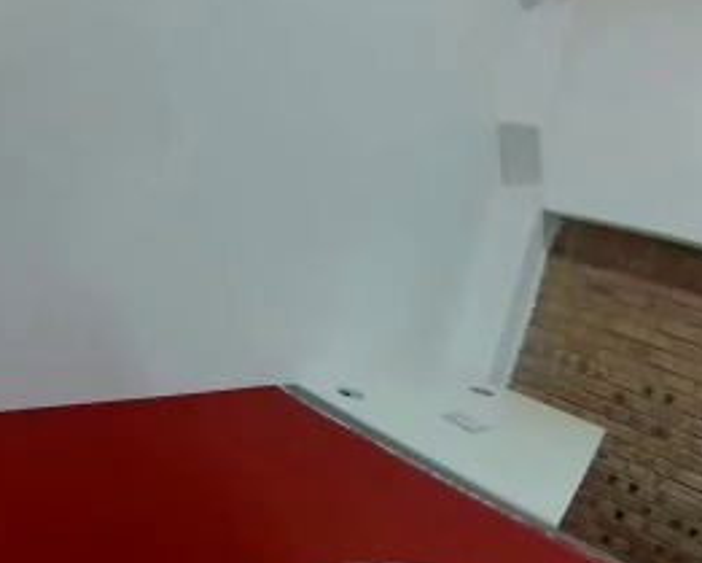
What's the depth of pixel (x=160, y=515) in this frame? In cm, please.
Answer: Roughly 35.4 centimetres
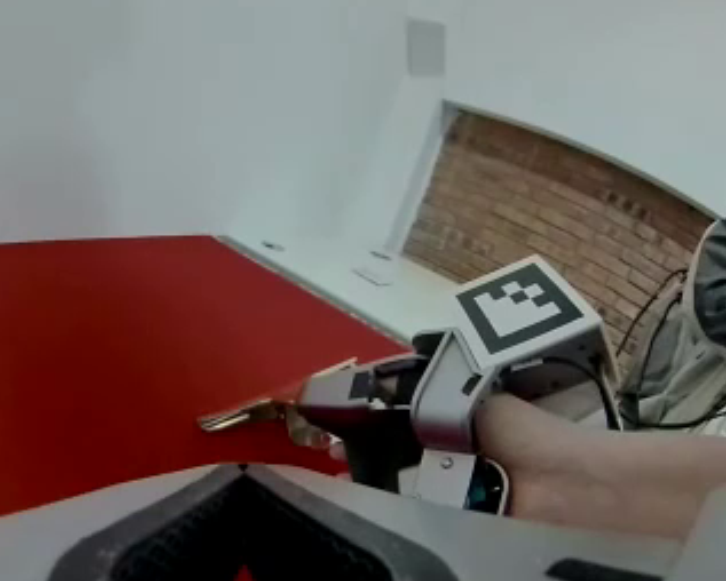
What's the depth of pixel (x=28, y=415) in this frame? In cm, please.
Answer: Roughly 17.3 centimetres
